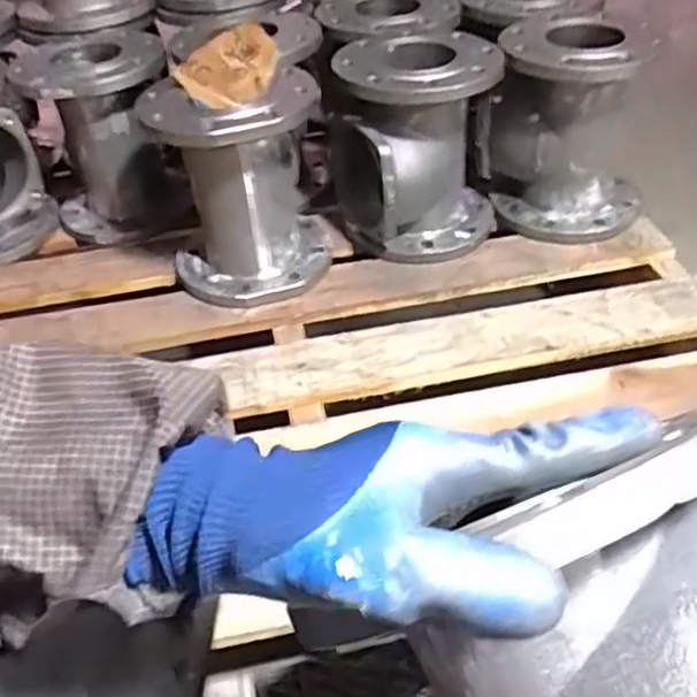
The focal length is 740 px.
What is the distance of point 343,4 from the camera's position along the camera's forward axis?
108.7 cm

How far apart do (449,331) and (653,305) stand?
0.828ft

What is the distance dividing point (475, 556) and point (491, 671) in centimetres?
8.3

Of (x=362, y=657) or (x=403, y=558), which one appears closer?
(x=403, y=558)

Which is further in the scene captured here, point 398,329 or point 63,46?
point 63,46

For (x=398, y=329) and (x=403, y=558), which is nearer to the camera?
(x=403, y=558)

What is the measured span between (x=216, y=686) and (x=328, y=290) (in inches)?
19.45

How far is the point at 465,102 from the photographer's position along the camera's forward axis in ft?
3.020

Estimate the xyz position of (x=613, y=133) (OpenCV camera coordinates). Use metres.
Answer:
(0.342, -0.277, 0.956)

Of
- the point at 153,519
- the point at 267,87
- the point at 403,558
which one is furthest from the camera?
the point at 267,87

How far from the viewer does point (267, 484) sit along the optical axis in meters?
0.263

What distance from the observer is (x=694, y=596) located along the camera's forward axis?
26.2cm

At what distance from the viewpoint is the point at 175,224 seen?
1137 millimetres

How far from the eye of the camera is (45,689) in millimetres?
306

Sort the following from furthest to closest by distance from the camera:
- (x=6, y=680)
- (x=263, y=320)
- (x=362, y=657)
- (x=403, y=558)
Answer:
(x=263, y=320), (x=362, y=657), (x=6, y=680), (x=403, y=558)

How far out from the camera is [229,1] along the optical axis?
1.094 meters

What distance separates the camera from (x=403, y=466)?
253 millimetres

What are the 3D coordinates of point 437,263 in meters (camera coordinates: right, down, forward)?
(0.120, -0.114, 0.996)

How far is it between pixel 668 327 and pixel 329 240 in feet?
1.510

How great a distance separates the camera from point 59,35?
1.107 meters

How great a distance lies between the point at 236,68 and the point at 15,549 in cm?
74.7

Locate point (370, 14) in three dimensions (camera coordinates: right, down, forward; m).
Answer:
(0.031, -0.458, 1.015)

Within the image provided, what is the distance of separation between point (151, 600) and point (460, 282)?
2.487 feet
